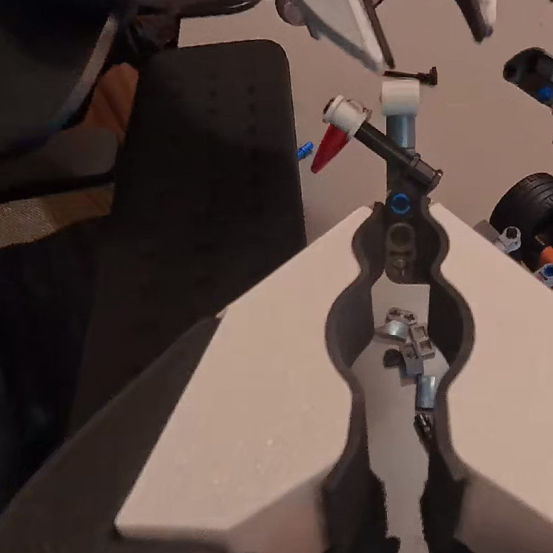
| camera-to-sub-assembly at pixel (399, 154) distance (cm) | 13 |
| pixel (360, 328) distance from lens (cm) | 10 |
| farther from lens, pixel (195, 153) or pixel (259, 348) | pixel (195, 153) |
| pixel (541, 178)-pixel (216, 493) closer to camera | pixel (216, 493) |
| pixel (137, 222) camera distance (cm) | 31 |
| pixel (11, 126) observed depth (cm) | 28 |
